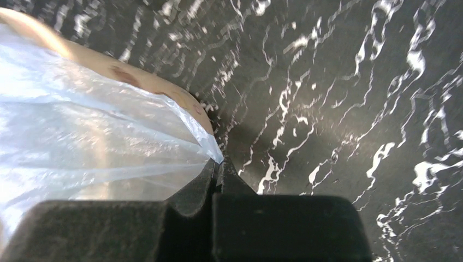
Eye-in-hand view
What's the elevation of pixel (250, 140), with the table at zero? 0.0 cm
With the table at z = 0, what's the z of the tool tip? 20.5 cm
